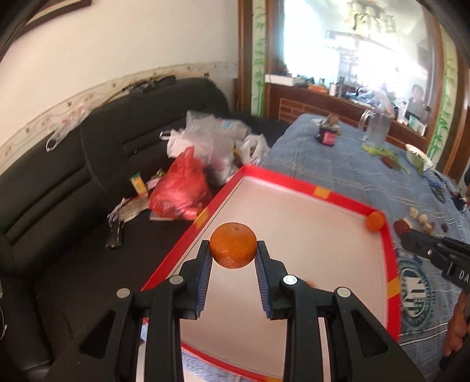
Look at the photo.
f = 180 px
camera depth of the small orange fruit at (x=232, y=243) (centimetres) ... 10.5
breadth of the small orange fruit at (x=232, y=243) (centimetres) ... 2.9
